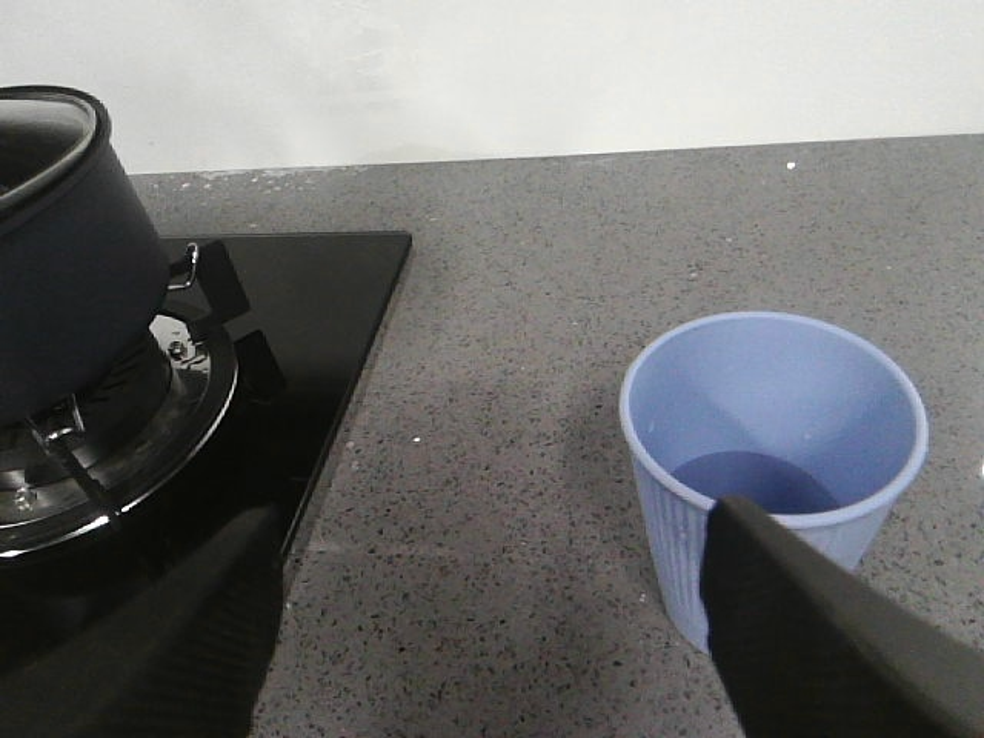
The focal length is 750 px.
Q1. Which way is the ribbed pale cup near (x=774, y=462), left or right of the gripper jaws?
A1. Right.

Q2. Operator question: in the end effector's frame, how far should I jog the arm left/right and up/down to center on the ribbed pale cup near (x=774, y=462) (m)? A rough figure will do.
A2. 0.10 meters to the right; 0.06 meters down.

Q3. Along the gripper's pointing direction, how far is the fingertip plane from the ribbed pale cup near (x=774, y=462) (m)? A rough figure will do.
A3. 0.14 meters.

